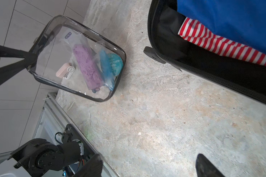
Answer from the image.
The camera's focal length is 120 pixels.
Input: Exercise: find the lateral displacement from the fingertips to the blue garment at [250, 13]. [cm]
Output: Right: 13.4 centimeters
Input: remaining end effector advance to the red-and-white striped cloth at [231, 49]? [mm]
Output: 139 millimeters
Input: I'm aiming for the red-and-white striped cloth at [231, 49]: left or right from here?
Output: Right
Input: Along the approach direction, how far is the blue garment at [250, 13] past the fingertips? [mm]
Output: 115 millimeters
